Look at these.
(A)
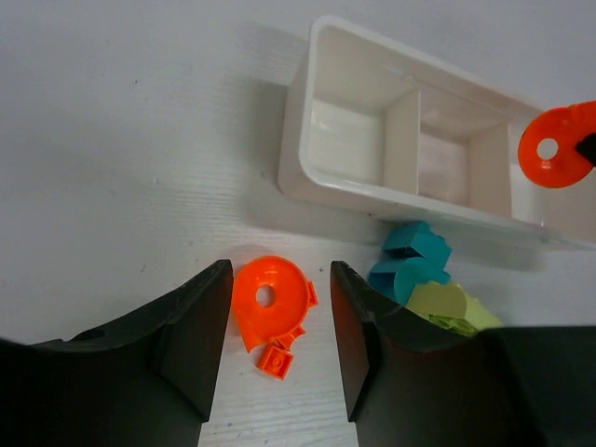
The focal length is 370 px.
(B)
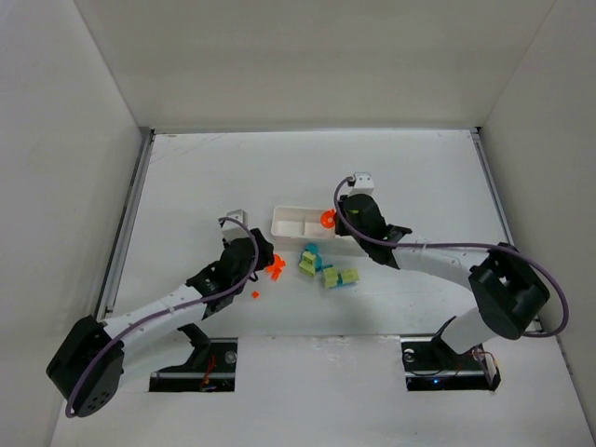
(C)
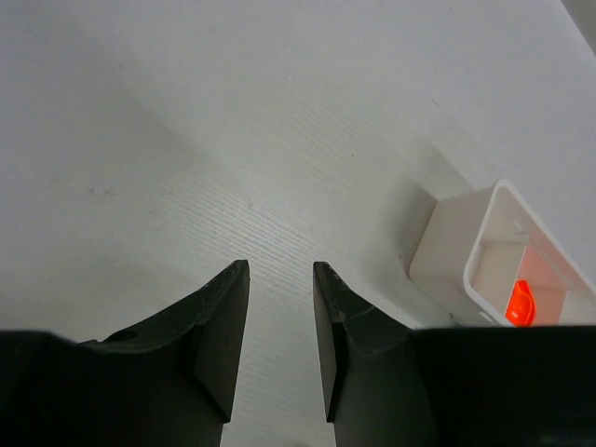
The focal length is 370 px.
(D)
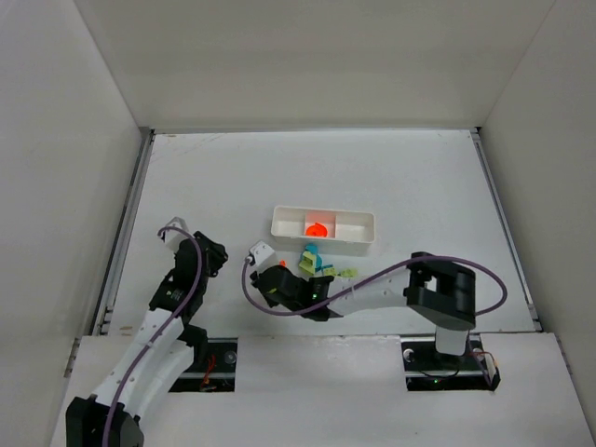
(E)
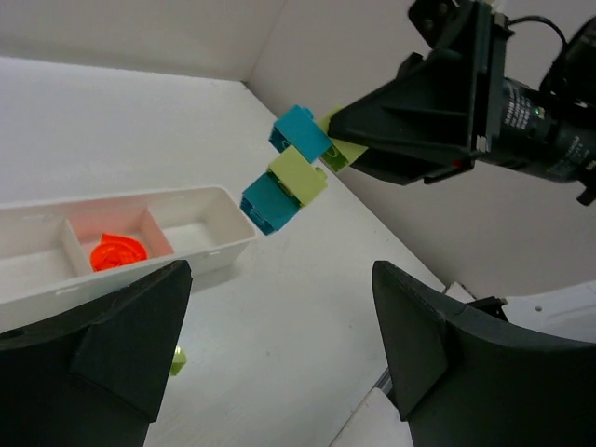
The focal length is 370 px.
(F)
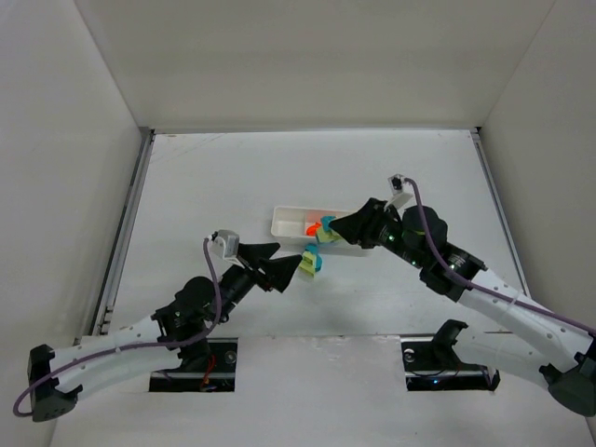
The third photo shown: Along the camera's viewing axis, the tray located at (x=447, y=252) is 269 mm out.
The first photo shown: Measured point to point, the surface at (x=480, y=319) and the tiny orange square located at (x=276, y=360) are 116 mm apart.
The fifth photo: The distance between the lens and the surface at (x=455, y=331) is 78 mm.
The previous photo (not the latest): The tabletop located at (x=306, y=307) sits 498 mm from the camera.
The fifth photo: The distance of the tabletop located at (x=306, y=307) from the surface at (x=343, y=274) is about 114 mm.
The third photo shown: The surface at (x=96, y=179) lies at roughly 192 mm from the camera.
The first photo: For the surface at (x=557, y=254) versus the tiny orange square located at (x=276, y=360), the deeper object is the surface at (x=557, y=254).
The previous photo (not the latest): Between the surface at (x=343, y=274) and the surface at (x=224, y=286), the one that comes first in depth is the surface at (x=224, y=286).
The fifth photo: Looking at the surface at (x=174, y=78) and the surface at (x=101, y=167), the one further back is the surface at (x=174, y=78).
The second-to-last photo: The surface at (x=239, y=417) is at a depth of 352 mm.
